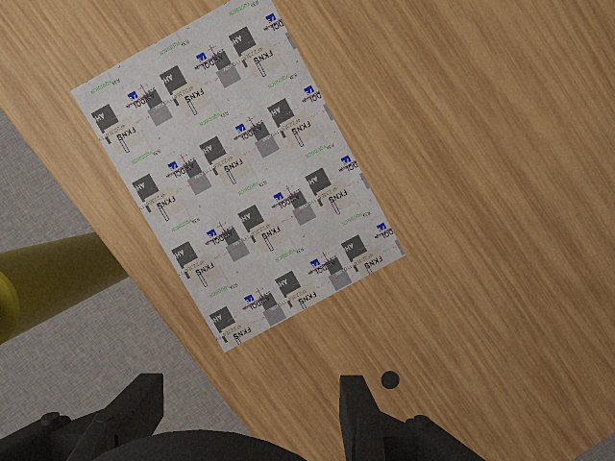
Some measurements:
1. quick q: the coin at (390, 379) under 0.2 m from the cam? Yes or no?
No
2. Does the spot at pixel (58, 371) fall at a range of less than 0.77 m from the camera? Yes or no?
No
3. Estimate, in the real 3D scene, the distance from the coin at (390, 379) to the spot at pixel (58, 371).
About 1.024 m
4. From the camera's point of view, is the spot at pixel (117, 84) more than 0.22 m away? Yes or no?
Yes
